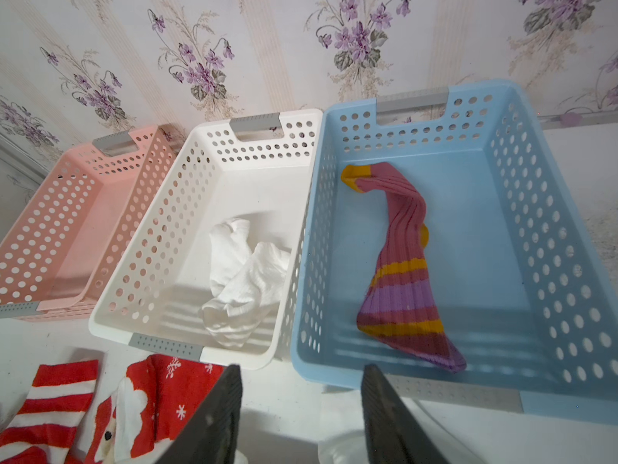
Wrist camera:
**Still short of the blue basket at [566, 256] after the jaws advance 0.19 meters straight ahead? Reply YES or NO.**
NO

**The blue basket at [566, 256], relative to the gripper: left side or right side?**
right

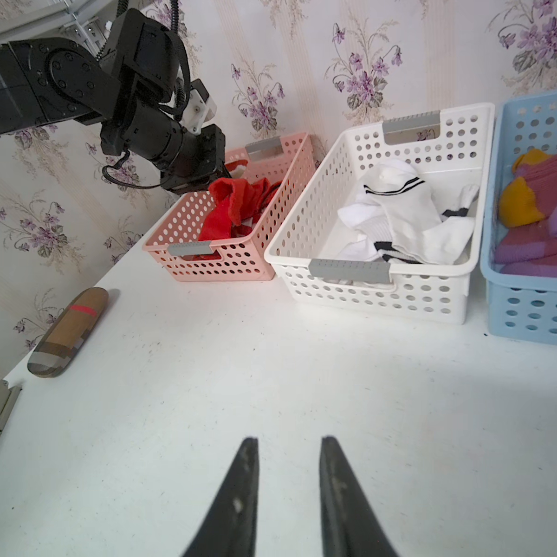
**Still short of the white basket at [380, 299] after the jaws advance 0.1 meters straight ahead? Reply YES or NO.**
YES

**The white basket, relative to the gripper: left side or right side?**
right

